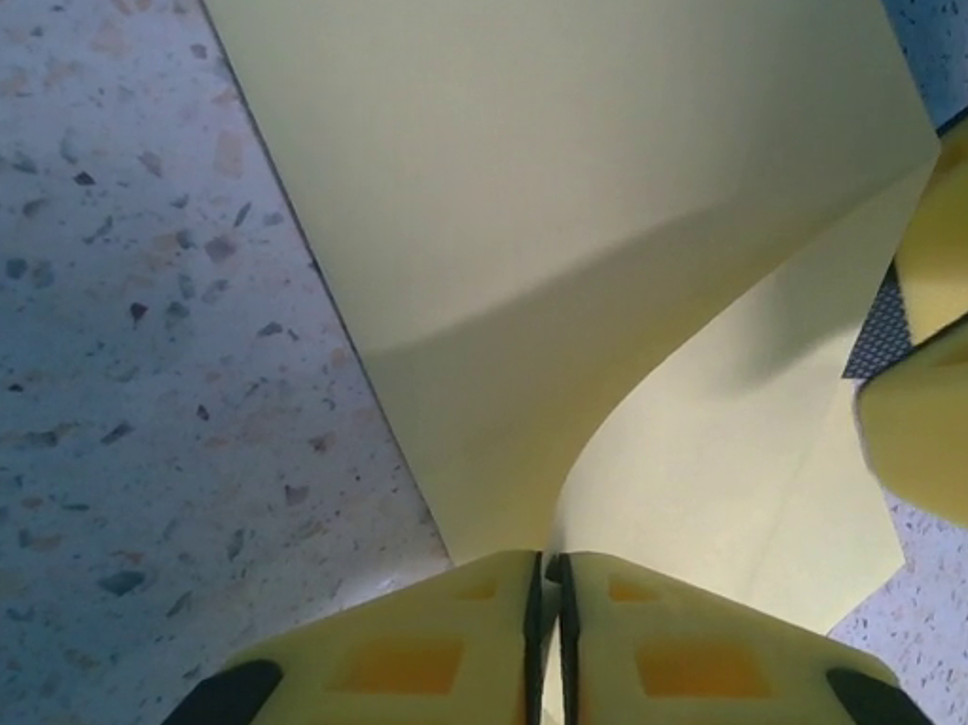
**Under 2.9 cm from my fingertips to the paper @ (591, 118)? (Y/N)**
N

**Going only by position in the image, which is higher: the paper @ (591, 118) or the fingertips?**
the paper @ (591, 118)

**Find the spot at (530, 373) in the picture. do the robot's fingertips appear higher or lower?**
lower

